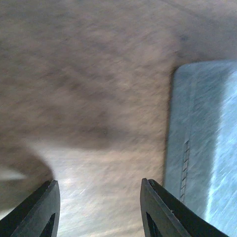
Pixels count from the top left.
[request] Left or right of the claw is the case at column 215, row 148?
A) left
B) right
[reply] B
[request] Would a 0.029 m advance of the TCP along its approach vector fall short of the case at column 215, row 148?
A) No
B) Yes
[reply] A
